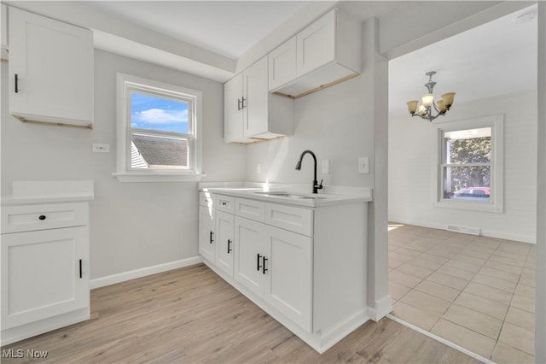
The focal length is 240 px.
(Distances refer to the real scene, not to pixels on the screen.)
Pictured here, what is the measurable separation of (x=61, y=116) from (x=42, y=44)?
0.55 metres

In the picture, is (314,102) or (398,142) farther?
(398,142)

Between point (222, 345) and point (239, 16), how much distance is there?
8.40ft

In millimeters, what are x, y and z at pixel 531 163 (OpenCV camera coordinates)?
(4100, -290, 3830)

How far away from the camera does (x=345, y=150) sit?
79.4 inches

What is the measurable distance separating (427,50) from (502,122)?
2569mm

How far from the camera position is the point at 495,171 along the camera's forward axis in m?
4.19

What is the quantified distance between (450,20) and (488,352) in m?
2.06

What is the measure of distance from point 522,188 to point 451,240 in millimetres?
1400

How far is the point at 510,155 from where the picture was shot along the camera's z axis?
403cm

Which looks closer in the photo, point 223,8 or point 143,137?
point 223,8

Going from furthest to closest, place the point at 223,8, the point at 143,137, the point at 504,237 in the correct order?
the point at 504,237, the point at 143,137, the point at 223,8

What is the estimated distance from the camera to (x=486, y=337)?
164cm

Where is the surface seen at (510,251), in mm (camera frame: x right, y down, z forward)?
(3390, 992, 3451)

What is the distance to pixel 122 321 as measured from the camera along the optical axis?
1827 millimetres

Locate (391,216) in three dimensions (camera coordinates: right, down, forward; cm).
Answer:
(278, 81, 569)

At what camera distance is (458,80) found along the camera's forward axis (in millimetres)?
3504

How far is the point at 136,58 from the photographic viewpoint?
2535mm

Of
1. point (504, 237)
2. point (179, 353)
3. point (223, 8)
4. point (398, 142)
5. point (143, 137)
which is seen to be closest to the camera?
point (179, 353)

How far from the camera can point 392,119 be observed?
18.0ft

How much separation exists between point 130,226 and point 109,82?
1.46 m

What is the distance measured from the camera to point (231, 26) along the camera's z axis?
7.34 ft
